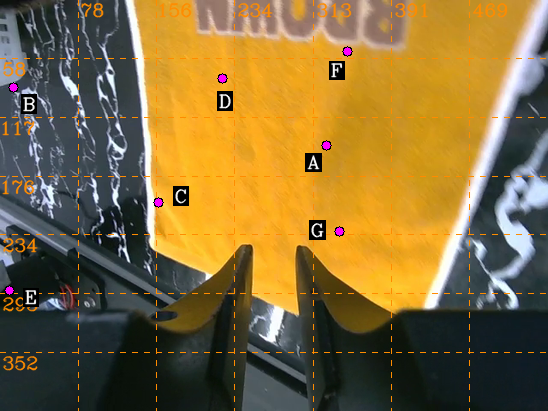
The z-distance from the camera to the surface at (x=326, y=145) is 21.3 cm.
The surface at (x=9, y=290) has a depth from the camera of 39.4 cm.
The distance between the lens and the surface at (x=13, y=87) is 37.2 cm.
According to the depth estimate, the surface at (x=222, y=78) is 23.2 cm from the camera.
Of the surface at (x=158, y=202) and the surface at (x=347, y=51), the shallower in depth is the surface at (x=347, y=51).
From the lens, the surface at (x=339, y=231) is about 23.0 cm away.
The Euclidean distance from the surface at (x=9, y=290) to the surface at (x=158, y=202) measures 24.3 cm.
